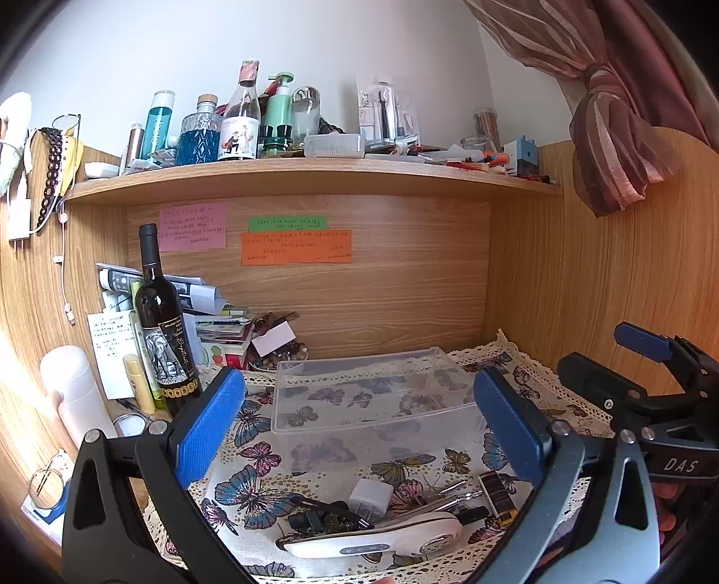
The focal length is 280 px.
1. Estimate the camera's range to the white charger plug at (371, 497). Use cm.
Approximately 20.1 centimeters.
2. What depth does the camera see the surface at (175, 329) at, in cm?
Maybe 30.6 centimeters.
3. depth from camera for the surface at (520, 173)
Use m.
Somewhere near 0.389 meters.
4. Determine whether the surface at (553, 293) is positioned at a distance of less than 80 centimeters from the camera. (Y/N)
Y
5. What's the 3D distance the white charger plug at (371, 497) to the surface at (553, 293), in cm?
Roughly 42.0 centimeters.
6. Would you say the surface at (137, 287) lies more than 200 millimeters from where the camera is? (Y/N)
Y
